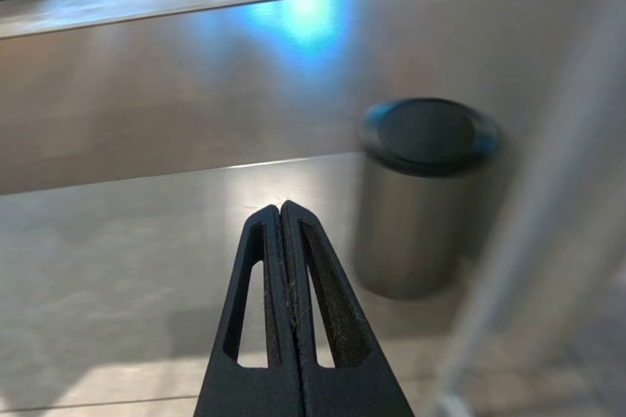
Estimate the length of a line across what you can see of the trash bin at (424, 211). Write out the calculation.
Real span ≈ 35.0 cm
Opposite edges: (420, 296), (431, 98)
Span in the image = √((431 − 420)² + (296 − 98)²) = 198 px
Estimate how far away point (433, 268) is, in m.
0.813
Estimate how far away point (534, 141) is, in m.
0.631
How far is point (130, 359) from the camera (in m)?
0.857
